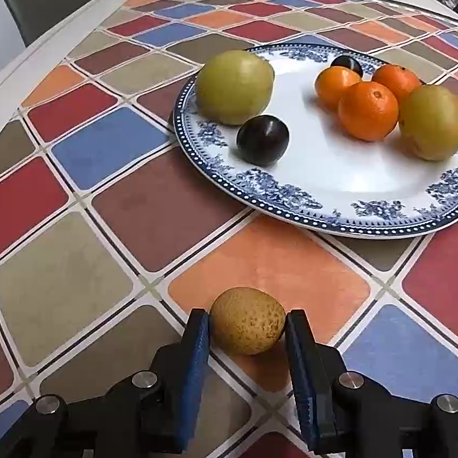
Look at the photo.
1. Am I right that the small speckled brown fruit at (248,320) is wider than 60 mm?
No
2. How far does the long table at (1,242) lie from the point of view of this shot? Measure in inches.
6.1 in
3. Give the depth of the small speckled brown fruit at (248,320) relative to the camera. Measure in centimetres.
10.7 cm
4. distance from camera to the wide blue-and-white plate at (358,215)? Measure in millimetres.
153 mm
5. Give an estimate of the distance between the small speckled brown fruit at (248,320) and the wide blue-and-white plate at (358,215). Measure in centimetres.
8.0 cm
